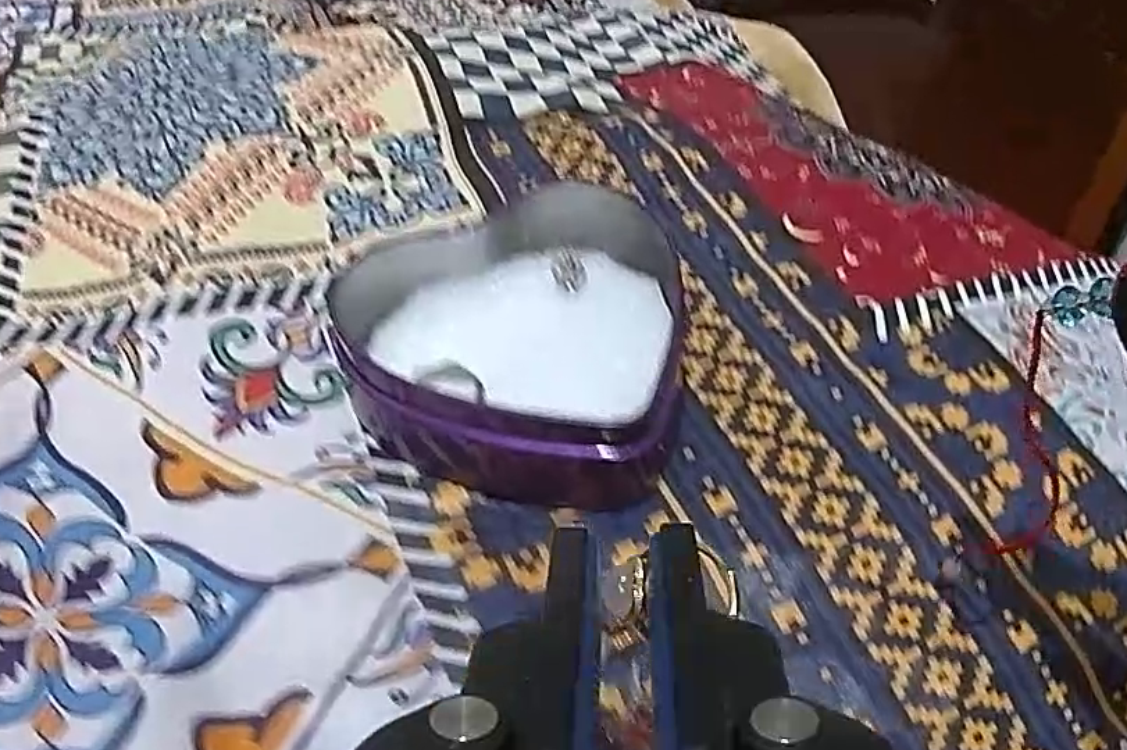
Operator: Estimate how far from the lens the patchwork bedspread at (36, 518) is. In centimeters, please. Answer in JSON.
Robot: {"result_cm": 18.2}
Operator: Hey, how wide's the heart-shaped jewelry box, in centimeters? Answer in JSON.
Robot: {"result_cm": 9.1}
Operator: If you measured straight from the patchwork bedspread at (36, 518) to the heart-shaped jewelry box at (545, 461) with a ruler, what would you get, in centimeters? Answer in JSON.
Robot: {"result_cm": 13.9}
